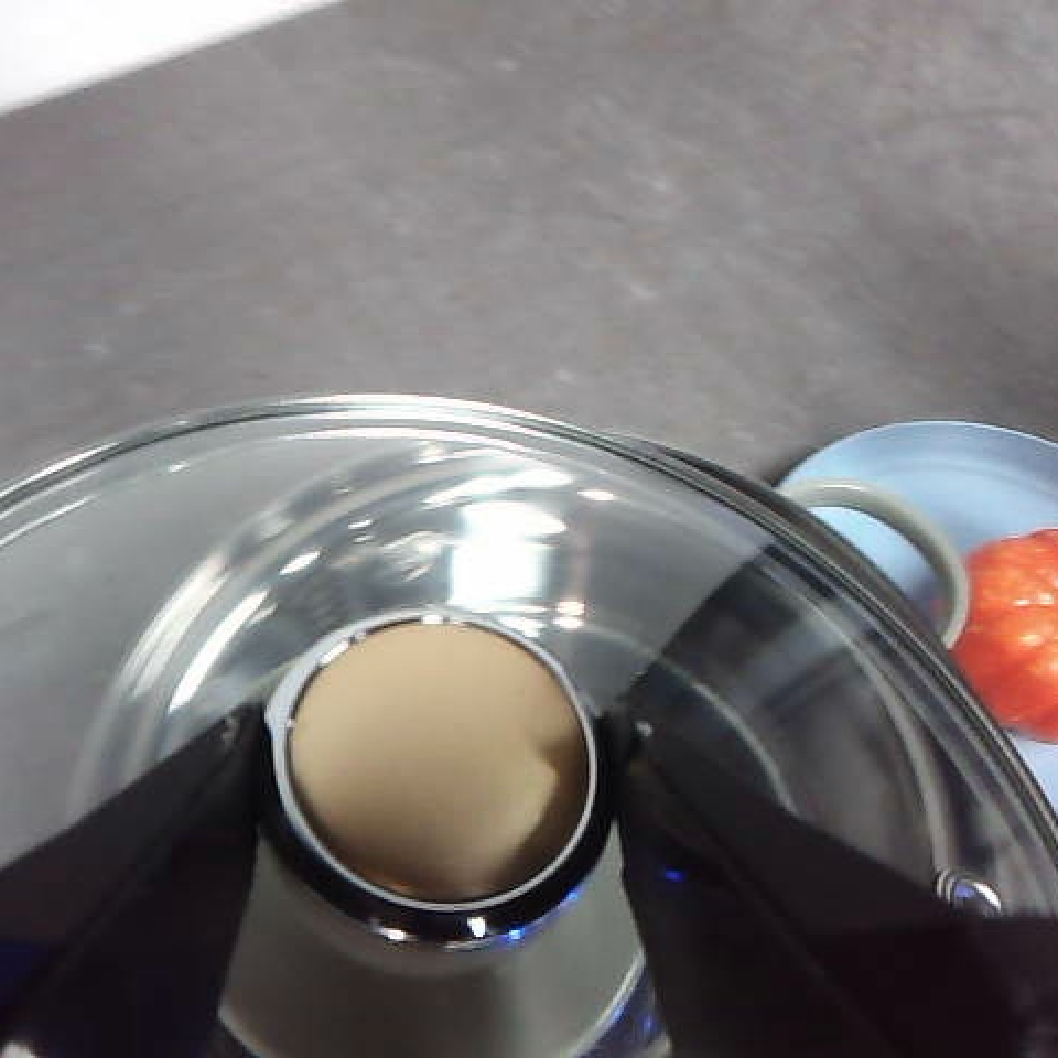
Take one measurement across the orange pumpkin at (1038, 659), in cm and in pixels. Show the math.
Physical size ≈ 8.0 cm
Edges: (1038, 532), (1038, 739)
Size in the image = 739 − 532 = 207 px
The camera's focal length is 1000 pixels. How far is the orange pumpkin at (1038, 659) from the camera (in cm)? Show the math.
Distance = focal length × physical size / size in the image = 1000 × 8.0 / 207 = 38.6 cm
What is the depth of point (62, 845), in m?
0.093
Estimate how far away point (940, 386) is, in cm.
51.2
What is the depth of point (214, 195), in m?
0.596
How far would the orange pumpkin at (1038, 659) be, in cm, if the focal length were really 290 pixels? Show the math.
Distance = focal length × physical size / size in the image = 290 × 8.0 / 207 = 11.2 cm
